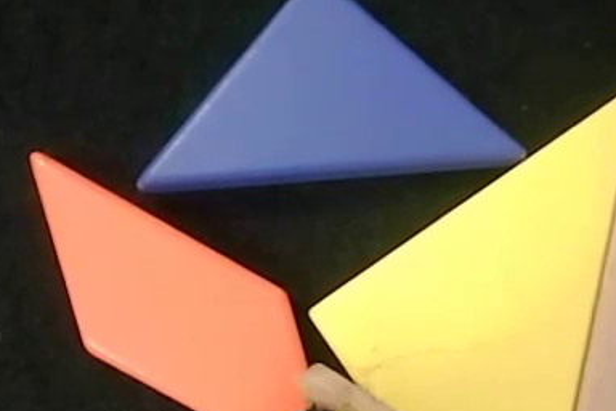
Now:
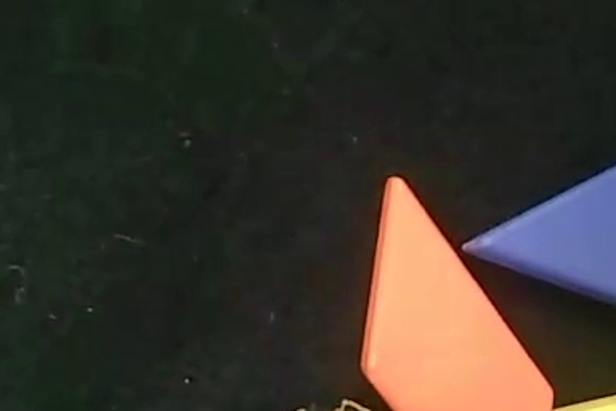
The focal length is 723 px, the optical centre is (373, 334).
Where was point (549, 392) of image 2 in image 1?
[282, 295]
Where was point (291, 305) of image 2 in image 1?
[15, 316]
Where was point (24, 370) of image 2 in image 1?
out of view
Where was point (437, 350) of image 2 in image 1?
[152, 301]
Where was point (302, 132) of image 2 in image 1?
out of view
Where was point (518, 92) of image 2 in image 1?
[148, 14]
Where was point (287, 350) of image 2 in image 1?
[30, 359]
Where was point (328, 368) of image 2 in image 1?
[76, 359]
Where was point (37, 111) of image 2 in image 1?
out of view
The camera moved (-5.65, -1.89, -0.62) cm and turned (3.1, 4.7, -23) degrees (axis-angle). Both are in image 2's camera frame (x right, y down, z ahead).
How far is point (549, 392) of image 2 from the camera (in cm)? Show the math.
Match in image 1: (282, 295)
Lens distortion: small
With the camera's turn undone = (282, 295) rotated by (-3.1, -4.7, 23) degrees = (238, 288)
Parallax in x = 238 − 549 = -311 px
Pixels from centre = 238 − 373 = -135 px
Depth = (focal length × move right − pixels from centre × move ahead) ÷ parallax = (723 × (-5.65) − (-135) × (-0.62)) ÷ (-311) = (-4084.95 − 83.7) ÷ (-311) = -4168.65 ÷ (-311) = 13.4 cm
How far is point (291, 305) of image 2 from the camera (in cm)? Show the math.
Match in image 1: (15, 316)
Lens distortion: small
With the camera's turn undone = (15, 316) rotated by (-3.1, -4.7, 23) degrees = (-29, 198)
Parallax in x = -29 − 291 = -320 px
Pixels from centre = -29 − 373 = -402 px
Depth = (focal length × move right − pixels from centre × move ahead) ÷ parallax = (723 × (-5.65) − (-402) × (-0.62)) ÷ (-320) = (-4084.95 − 249.24) ÷ (-320) = -4334.19 ÷ (-320) = 13.5 cm
